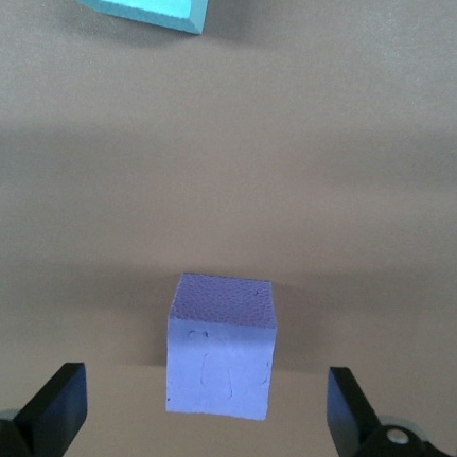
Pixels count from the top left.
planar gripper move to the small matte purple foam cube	right: 0.4 cm; up: 1.0 cm
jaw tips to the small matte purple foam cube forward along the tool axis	6.2 cm
